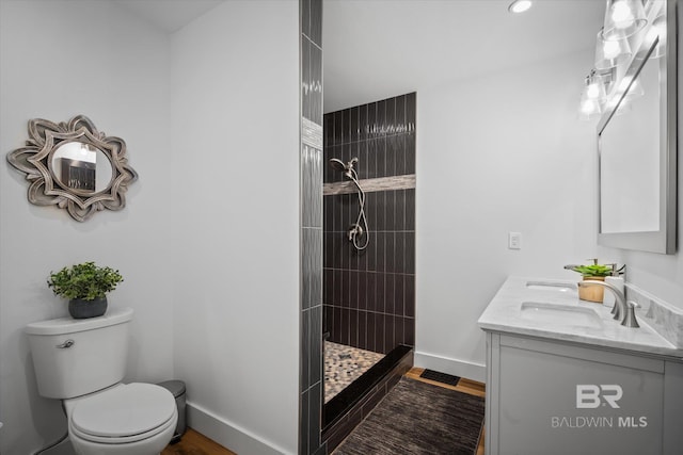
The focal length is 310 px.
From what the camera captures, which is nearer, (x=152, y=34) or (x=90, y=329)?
(x=90, y=329)

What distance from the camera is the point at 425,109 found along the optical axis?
106 inches

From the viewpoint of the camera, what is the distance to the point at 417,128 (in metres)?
2.73

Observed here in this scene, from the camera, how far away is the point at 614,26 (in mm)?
1060

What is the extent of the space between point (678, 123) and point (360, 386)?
2.00 meters

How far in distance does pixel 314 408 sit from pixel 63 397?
1.16 meters

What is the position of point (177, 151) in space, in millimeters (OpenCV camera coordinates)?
(-1083, -501, 2051)

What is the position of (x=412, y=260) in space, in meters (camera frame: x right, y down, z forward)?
(0.63, 0.29, 2.75)

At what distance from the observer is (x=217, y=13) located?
1809 millimetres

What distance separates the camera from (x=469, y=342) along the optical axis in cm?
251

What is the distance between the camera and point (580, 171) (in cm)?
210

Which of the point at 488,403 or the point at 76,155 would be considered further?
the point at 76,155

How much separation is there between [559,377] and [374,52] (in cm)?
211

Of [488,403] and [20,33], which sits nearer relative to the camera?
[488,403]

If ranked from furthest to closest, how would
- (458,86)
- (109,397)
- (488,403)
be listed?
(458,86)
(109,397)
(488,403)

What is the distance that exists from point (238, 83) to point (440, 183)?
173 centimetres

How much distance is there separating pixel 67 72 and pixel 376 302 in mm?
2677

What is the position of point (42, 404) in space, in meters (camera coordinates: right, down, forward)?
(-1.47, 0.87, 1.52)

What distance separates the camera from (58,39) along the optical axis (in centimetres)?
161

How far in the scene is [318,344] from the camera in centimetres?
159

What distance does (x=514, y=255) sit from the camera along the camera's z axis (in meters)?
2.32

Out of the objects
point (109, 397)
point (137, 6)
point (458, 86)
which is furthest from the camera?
point (458, 86)

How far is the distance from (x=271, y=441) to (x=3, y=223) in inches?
64.1
